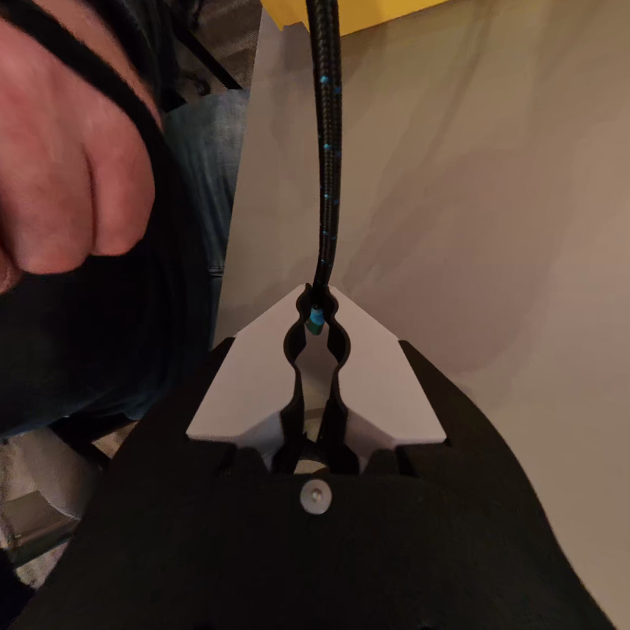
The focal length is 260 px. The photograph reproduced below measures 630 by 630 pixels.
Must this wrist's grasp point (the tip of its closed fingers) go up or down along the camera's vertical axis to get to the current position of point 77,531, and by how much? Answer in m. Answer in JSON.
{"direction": "down", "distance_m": 0.054}

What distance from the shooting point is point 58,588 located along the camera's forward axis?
42mm

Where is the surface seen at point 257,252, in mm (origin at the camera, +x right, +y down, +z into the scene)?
(-57, -62, 261)

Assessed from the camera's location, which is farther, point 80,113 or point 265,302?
point 265,302

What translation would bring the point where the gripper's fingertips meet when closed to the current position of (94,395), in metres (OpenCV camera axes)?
(-0.236, 0.101, 0.130)

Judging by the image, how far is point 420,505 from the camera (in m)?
0.049

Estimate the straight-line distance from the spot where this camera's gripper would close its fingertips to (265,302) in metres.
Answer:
0.113

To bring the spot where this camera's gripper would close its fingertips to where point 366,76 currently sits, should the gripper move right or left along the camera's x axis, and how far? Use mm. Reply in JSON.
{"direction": "right", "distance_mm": 41}

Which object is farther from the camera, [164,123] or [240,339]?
[164,123]

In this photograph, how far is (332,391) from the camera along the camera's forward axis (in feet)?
0.253

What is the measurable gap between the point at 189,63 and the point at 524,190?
6.193ft

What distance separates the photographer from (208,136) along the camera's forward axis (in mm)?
308

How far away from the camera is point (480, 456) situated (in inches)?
2.38

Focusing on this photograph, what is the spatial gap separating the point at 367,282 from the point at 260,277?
10.8cm

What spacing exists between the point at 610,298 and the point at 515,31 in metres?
0.173

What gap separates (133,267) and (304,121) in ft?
0.747

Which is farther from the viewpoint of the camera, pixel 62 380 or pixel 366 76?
pixel 62 380

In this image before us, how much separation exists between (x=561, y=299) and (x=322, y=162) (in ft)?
0.522

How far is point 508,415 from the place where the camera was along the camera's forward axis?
16.2cm

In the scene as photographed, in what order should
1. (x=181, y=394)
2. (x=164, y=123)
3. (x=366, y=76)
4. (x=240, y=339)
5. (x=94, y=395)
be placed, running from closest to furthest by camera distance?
(x=181, y=394)
(x=240, y=339)
(x=366, y=76)
(x=94, y=395)
(x=164, y=123)

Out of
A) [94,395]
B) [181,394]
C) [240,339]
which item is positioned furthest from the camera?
[94,395]

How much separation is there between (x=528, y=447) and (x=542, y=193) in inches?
5.93

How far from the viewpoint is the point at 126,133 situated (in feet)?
0.283

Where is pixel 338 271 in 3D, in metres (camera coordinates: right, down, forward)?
(0.020, -0.036, 0.219)

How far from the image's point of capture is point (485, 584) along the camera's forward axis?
4.0cm

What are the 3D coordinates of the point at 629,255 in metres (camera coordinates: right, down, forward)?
(0.166, -0.031, 0.139)

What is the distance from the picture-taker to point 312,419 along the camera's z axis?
227 millimetres
